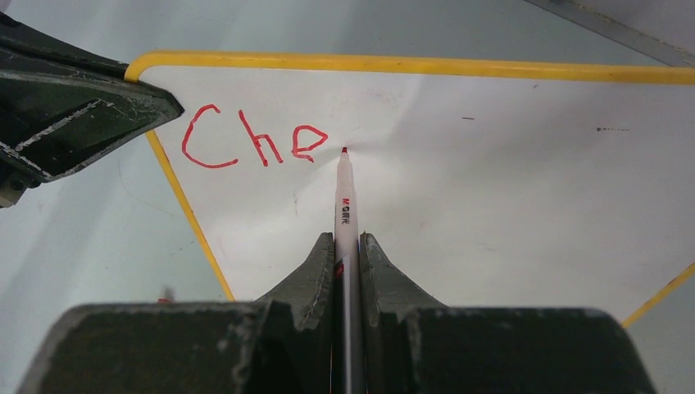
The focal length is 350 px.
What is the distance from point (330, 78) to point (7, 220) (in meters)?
0.471

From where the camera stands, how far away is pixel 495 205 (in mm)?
215

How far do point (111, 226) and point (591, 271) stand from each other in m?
0.473

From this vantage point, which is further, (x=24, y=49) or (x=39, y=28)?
(x=39, y=28)

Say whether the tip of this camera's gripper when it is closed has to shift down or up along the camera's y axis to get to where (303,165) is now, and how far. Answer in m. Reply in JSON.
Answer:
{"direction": "up", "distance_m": 0.037}

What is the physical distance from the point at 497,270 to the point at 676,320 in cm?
25.1

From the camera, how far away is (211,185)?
22.8 centimetres

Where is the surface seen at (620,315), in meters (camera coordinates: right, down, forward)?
(0.220, 0.095, 0.284)

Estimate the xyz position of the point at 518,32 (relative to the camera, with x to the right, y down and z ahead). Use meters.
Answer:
(0.188, -0.186, 0.391)

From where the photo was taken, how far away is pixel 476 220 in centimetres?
22.6

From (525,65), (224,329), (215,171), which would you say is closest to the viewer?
(224,329)

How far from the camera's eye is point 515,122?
174 millimetres

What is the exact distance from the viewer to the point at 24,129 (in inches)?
6.88

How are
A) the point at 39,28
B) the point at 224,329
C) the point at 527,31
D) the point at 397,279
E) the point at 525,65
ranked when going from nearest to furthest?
the point at 224,329 → the point at 397,279 → the point at 525,65 → the point at 527,31 → the point at 39,28

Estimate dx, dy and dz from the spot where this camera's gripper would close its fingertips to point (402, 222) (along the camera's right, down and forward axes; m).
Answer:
(0.035, -0.001, 0.086)

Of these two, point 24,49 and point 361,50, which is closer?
point 24,49

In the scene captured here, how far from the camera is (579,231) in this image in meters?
0.222

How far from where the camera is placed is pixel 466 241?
24.1 cm

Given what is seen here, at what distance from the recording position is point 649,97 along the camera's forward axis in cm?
15.8

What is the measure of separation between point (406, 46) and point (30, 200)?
1.560 feet

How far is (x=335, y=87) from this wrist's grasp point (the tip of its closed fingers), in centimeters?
7.4

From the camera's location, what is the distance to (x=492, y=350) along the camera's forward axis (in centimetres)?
3.2

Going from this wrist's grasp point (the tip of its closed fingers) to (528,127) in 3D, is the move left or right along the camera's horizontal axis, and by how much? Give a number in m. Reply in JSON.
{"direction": "right", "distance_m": 0.089}

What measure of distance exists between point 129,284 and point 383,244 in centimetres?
31.5

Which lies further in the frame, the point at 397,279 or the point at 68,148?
the point at 68,148

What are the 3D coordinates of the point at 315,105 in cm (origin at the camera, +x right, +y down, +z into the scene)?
(-1.8, -4.7, 18.0)

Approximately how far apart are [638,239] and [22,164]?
0.356 meters
